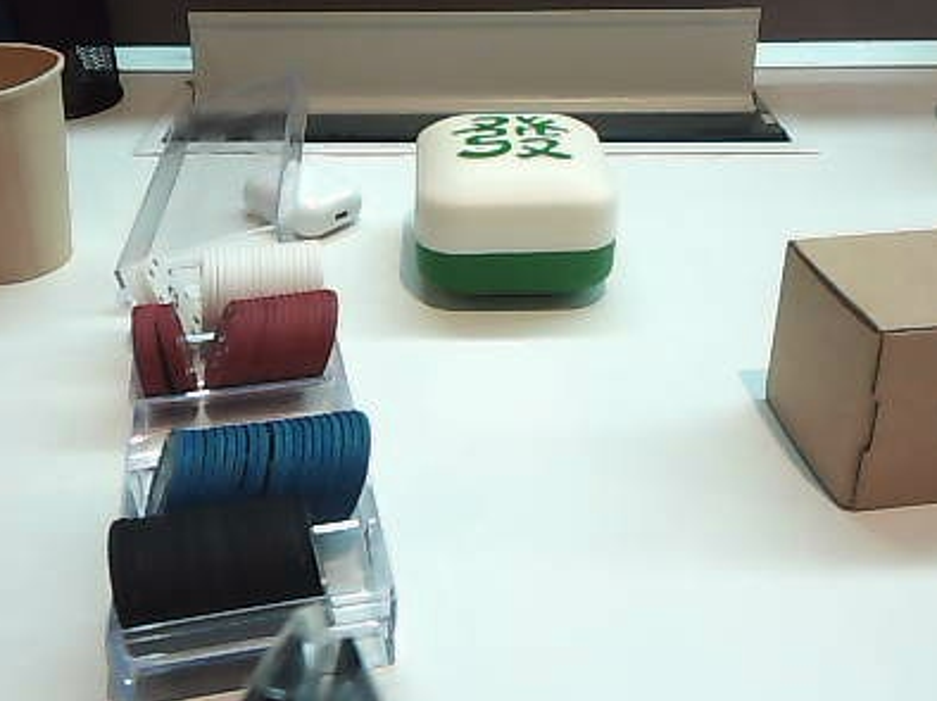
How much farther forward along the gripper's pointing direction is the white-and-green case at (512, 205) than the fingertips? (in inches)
I'd say 13.1 inches.
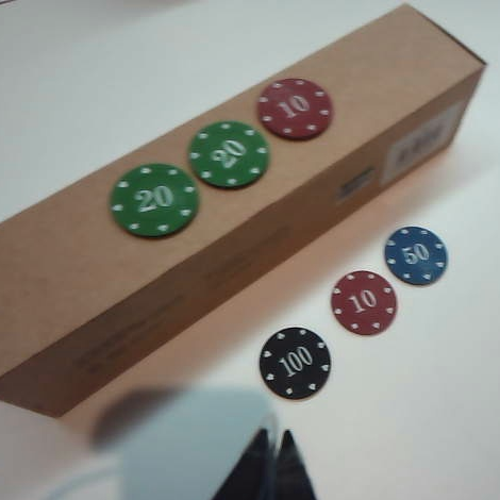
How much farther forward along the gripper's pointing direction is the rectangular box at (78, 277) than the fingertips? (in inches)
I'd say 4.2 inches.
